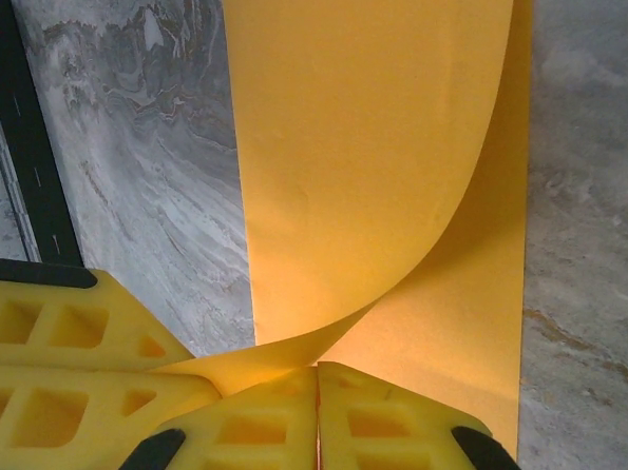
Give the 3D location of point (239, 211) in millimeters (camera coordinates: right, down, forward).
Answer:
(-31, -10, 172)

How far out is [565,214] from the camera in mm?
77

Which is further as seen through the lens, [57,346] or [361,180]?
[361,180]

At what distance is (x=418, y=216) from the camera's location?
10.1 cm

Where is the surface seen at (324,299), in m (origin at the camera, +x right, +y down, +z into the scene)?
(0.004, 0.022, 0.140)

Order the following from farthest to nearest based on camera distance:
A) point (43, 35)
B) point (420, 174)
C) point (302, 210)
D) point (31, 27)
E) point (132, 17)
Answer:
point (31, 27) > point (43, 35) > point (132, 17) > point (302, 210) > point (420, 174)

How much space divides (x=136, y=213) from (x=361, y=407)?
0.825 feet

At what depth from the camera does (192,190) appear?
20.2 centimetres

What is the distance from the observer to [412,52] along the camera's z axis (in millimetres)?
91

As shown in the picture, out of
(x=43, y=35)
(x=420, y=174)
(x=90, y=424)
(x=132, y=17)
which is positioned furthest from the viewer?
(x=43, y=35)

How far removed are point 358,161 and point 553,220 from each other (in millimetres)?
50

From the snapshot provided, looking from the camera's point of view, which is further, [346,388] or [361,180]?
[361,180]

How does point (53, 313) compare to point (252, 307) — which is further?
point (252, 307)

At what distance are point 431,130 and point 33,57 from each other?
1.591 ft

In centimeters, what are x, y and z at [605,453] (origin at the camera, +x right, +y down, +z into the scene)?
(5.8, 4.4, 8.3)

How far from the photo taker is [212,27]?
0.498 ft

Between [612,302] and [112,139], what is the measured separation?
29.5cm

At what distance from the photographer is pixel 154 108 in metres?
0.212

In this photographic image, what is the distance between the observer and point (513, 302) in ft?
0.292

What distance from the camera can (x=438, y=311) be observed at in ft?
0.341

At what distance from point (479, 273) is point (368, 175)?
0.123 feet

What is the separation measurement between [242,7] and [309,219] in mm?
74

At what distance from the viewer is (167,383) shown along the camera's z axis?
84 mm
